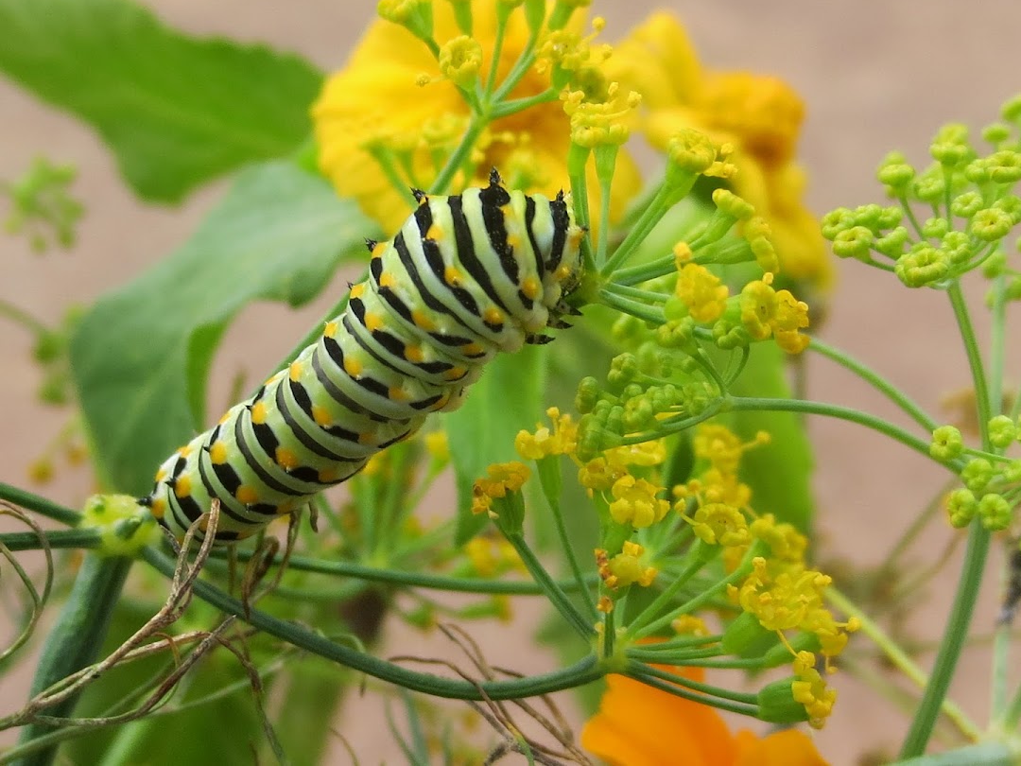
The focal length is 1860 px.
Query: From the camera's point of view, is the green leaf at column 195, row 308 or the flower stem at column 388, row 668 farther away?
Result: green leaf
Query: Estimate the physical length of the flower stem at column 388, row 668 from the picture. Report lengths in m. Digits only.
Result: 0.031
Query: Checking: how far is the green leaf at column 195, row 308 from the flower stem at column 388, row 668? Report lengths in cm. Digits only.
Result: 6.3
